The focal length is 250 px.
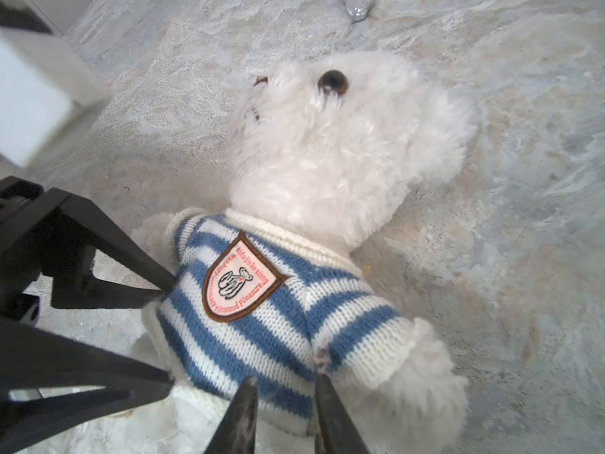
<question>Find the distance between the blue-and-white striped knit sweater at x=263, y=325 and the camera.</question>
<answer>about 107 mm</answer>
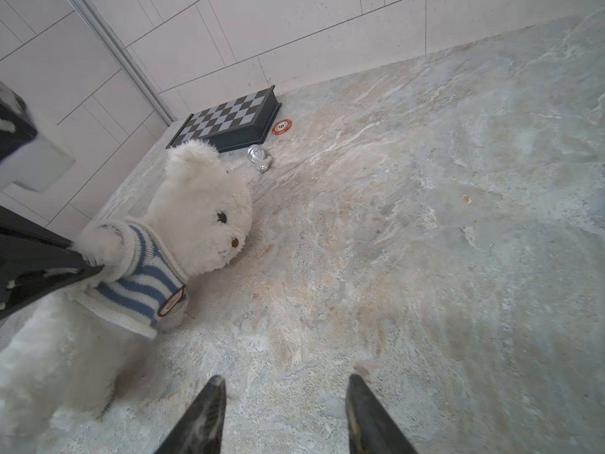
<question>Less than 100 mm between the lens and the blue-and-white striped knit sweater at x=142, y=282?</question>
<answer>no</answer>
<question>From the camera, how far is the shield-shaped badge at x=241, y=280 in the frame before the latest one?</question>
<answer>about 115 mm</answer>
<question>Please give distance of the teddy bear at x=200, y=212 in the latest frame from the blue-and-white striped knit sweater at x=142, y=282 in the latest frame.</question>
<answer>about 87 mm</answer>
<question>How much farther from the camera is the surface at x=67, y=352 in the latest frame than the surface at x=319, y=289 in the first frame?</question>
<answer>99 mm</answer>
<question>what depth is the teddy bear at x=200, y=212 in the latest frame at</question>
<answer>about 270 mm</answer>
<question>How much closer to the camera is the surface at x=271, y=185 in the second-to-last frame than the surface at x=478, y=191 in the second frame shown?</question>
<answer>139 mm</answer>
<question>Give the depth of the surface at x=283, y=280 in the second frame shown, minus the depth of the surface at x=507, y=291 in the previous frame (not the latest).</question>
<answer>116 mm</answer>
